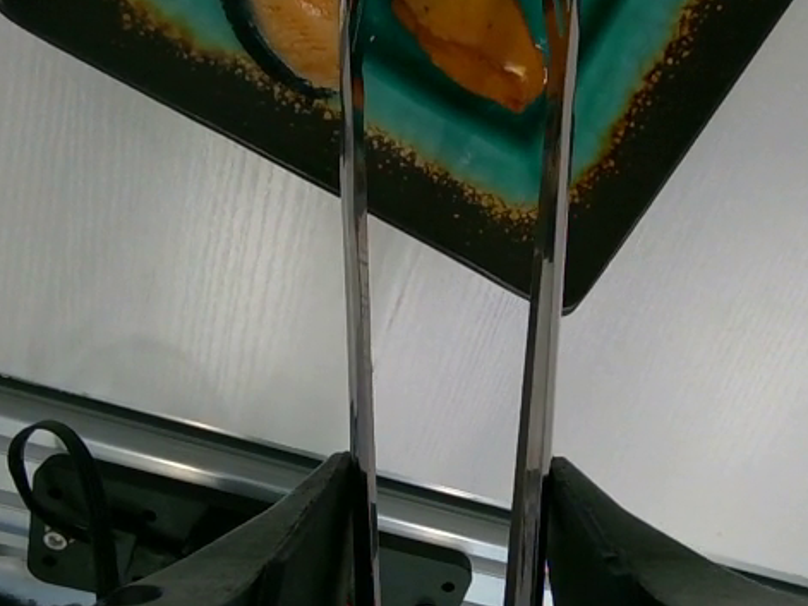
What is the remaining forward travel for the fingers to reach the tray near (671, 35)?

5.5 inches ahead.

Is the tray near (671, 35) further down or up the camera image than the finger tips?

The tray near (671, 35) is further up in the camera image.

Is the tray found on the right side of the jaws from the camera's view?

yes

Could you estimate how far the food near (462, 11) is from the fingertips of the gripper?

Around 5.8 inches to the food near (462, 11).

